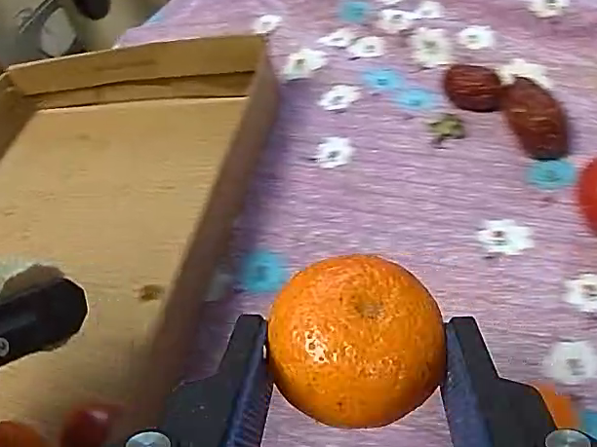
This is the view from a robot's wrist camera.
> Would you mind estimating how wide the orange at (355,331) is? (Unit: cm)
3.4 cm
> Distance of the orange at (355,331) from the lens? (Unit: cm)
10.9 cm
